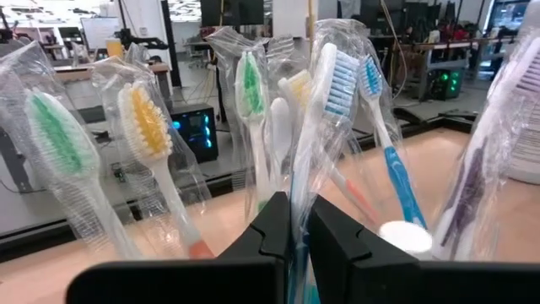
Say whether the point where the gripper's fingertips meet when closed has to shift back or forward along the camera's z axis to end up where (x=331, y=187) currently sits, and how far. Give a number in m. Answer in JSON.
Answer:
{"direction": "forward", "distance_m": 0.237}

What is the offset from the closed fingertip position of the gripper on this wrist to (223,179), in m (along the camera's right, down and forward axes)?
(-0.070, 0.011, 0.228)

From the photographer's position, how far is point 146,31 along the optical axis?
14.508ft

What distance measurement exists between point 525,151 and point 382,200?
19.2cm

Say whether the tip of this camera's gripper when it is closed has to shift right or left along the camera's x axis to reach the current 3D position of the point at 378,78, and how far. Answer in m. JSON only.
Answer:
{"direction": "right", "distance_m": 0.058}

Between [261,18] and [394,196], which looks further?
[261,18]

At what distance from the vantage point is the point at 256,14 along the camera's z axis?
2.38m

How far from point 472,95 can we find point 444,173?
499.5 cm

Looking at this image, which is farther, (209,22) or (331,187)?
(209,22)

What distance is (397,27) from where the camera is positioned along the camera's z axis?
404.8 cm

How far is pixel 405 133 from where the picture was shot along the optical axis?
0.51m

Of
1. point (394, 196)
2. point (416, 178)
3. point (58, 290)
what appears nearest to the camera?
point (58, 290)

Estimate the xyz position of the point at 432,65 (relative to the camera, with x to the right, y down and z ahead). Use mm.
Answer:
(2415, -1343, 4086)

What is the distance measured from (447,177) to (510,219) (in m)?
0.09

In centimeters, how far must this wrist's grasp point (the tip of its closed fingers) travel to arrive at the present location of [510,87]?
15.0

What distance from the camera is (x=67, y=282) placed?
8.58 inches

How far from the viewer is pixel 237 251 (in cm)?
6.3

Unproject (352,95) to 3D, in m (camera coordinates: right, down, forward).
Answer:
(0.031, -0.023, 0.107)

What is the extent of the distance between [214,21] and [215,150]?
44.99 inches

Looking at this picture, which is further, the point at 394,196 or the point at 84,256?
the point at 394,196

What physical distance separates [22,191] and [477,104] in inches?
204.78

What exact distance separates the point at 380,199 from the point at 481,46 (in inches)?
220.25

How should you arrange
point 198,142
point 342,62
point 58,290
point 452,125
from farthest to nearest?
1. point 198,142
2. point 452,125
3. point 58,290
4. point 342,62

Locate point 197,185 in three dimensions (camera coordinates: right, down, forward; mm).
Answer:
(-87, 36, 320)

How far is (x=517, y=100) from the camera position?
0.16m

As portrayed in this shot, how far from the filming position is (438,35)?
411.6 centimetres

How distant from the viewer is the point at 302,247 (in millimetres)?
91
